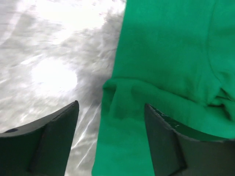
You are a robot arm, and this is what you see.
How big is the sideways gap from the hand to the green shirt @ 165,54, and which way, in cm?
Right by 6.1 cm.
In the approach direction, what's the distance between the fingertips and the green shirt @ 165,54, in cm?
5.5 cm.
